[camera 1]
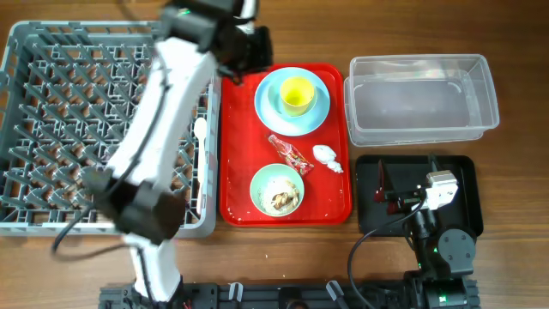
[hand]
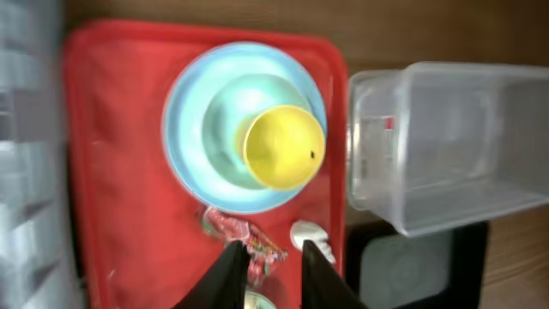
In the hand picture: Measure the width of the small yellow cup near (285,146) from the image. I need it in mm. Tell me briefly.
About 75 mm, judging by the image.
